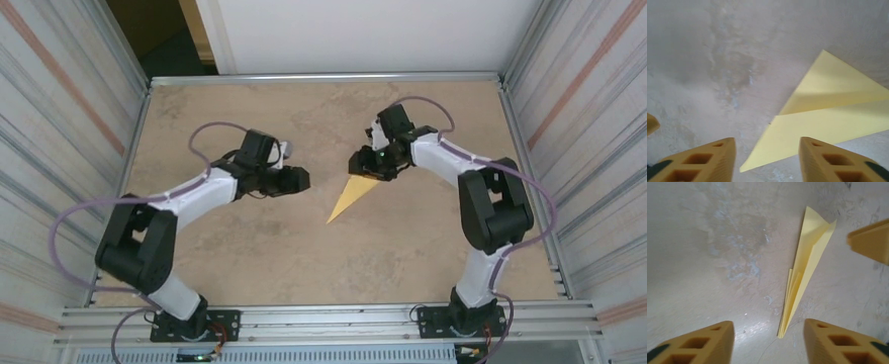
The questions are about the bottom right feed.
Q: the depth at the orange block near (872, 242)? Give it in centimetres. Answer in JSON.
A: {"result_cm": 13.6}
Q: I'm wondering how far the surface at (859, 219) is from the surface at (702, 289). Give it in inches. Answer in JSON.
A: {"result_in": 14.2}
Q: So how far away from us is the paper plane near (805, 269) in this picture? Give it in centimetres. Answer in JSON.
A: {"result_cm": 23.0}
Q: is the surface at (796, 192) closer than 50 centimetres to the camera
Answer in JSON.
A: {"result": true}
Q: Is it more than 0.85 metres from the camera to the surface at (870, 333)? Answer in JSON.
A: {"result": false}
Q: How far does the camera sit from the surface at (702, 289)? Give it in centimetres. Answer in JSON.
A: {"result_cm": 14.6}
